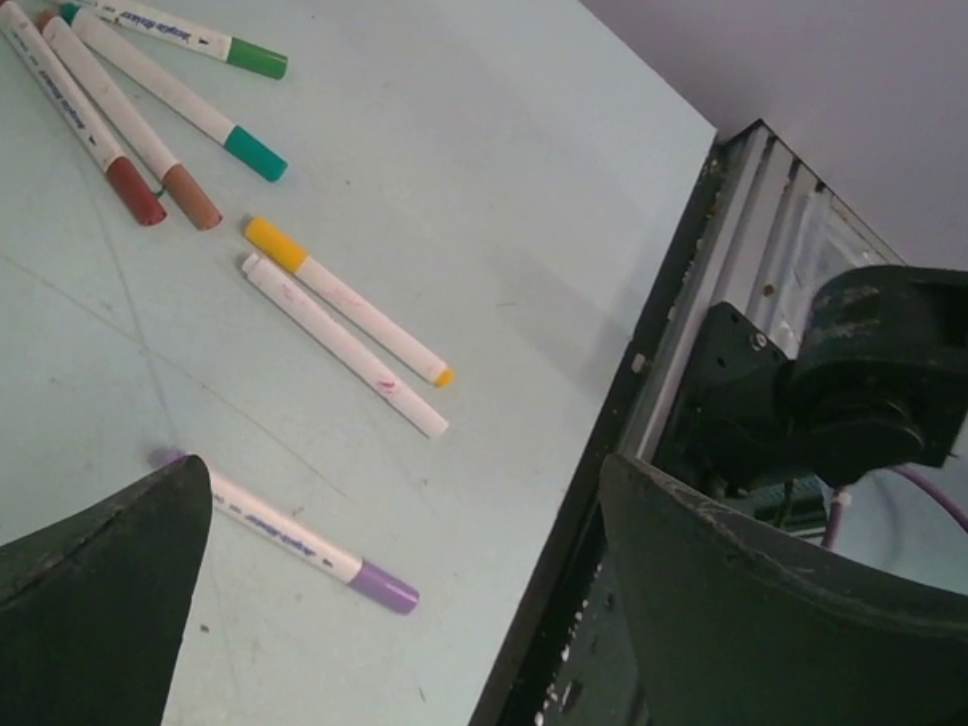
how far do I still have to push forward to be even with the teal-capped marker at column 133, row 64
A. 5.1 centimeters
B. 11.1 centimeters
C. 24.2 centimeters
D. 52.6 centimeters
C. 24.2 centimeters
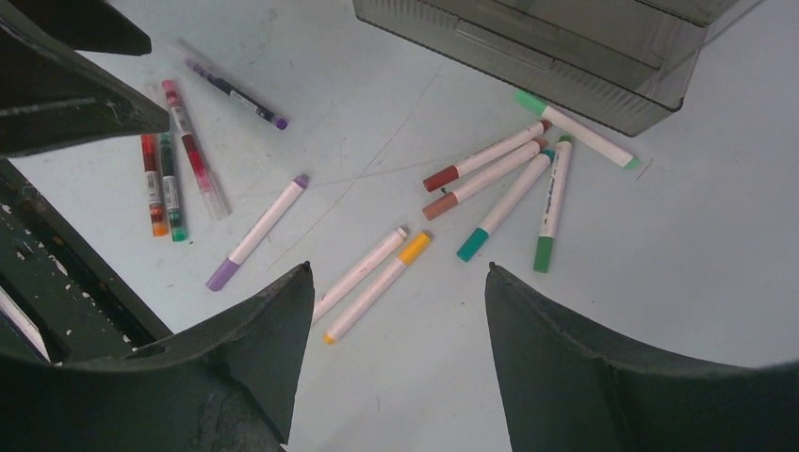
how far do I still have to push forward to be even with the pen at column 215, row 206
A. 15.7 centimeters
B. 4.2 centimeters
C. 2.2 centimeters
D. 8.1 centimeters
A. 15.7 centimeters
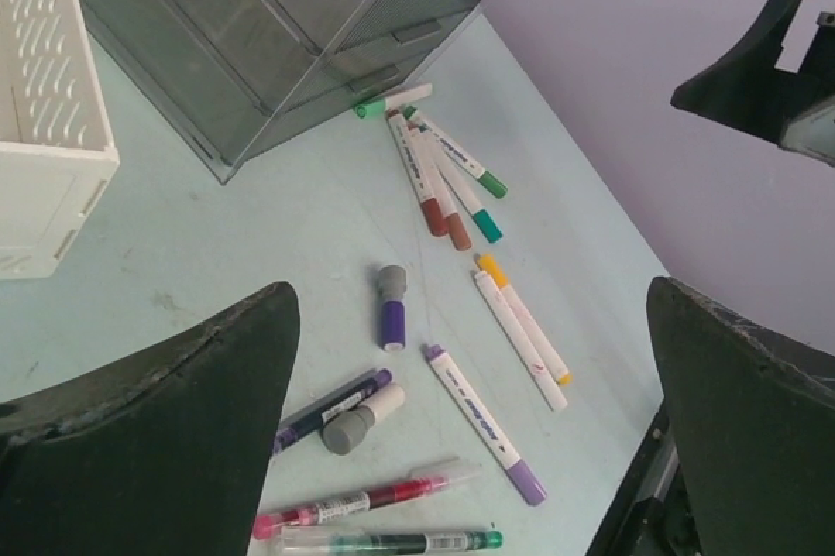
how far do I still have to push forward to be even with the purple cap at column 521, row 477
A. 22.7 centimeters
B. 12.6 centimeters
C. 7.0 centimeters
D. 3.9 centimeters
D. 3.9 centimeters
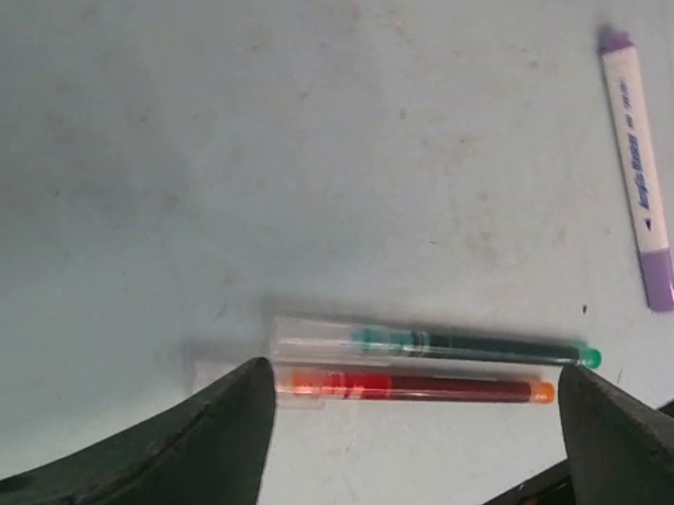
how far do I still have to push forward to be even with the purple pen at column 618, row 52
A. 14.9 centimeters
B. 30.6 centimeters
A. 14.9 centimeters
